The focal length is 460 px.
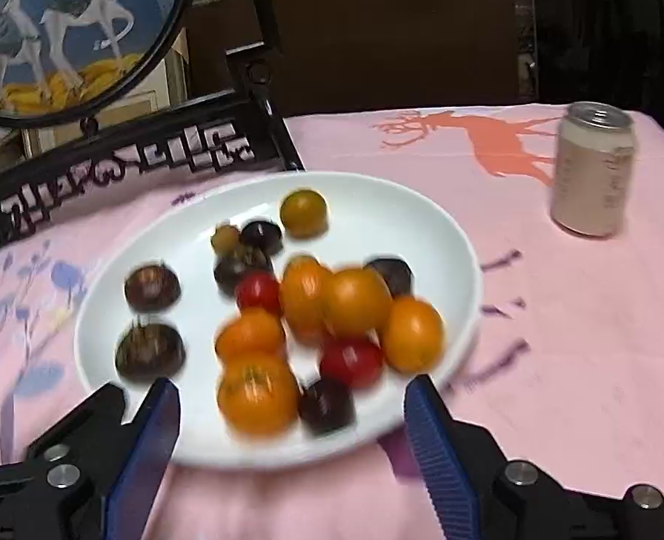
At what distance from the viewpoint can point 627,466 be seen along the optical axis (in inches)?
6.91

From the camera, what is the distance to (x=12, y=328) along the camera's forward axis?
0.318 meters

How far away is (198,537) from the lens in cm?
18.3

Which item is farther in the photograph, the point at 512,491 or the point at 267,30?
the point at 267,30

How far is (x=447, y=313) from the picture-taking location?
25.5 centimetres

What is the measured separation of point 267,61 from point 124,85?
140 millimetres

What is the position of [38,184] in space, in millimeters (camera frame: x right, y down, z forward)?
(-309, -92, 405)

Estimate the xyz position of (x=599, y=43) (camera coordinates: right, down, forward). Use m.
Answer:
(0.604, -0.496, 0.794)

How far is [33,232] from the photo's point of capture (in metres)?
0.434

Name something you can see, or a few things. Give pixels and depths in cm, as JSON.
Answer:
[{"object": "white plate", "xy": [198, 430], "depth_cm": 22.4}, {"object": "dark plum", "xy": [326, 405], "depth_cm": 20.7}, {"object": "drink can", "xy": [593, 171], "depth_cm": 28.0}]

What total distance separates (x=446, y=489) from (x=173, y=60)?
1198 mm

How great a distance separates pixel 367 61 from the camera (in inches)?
40.00

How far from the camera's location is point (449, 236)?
11.46 inches

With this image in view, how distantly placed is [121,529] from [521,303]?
10.27 inches

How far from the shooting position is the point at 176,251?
1.132ft

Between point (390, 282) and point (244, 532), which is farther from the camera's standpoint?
point (390, 282)

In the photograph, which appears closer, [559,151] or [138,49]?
[559,151]

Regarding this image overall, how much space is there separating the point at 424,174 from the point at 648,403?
0.281 m
